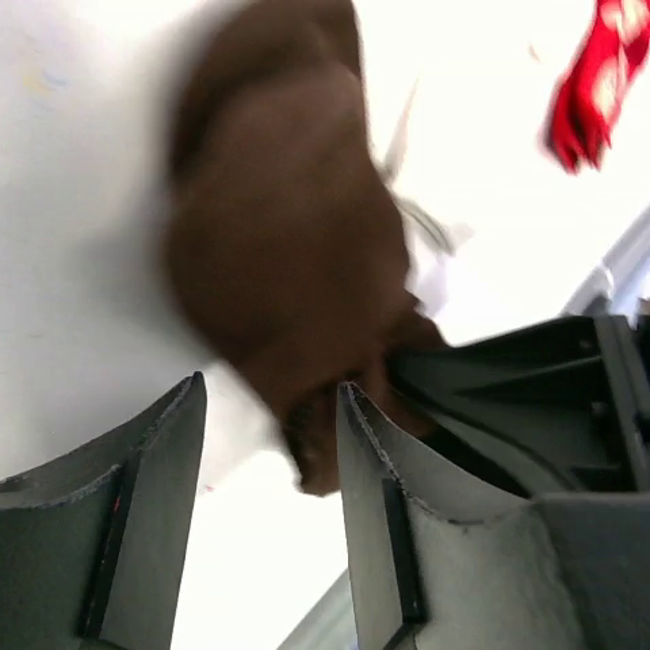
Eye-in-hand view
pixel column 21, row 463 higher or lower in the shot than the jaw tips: Lower
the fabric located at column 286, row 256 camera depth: 155 mm
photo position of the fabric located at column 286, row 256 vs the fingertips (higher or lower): Higher
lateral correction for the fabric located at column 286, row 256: Right by 4 mm
